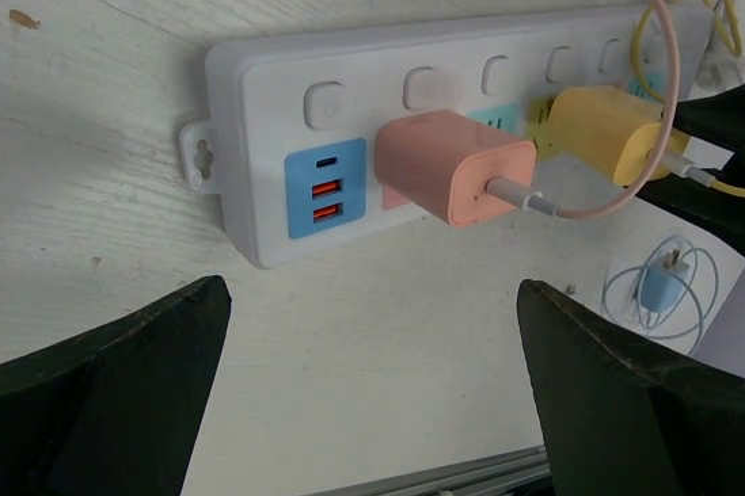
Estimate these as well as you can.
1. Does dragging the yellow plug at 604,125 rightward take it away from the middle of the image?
yes
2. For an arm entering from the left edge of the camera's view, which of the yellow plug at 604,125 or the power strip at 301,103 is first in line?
the power strip
